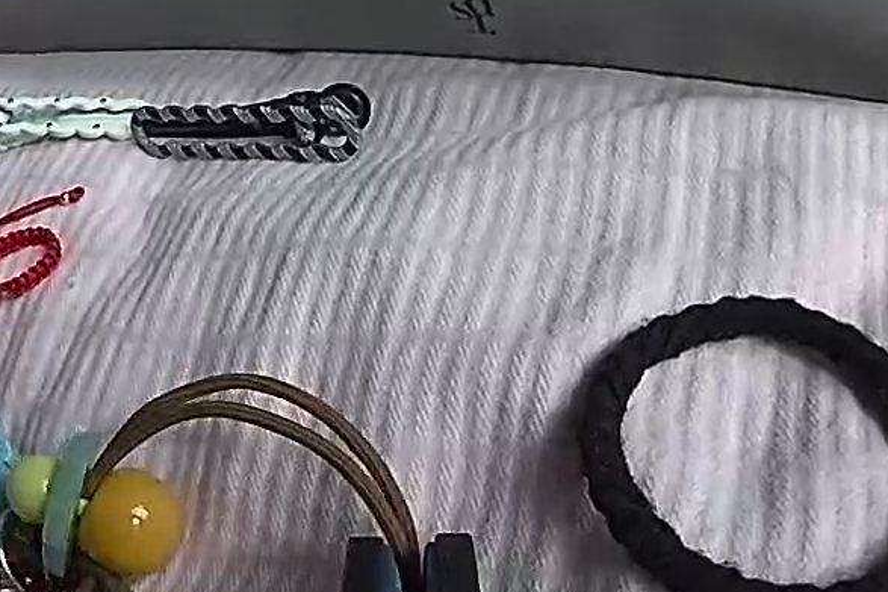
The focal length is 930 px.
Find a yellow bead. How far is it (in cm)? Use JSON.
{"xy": [136, 520], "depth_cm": 14.1}
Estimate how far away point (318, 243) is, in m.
0.163
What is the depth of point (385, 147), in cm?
18.5
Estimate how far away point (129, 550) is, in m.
0.140
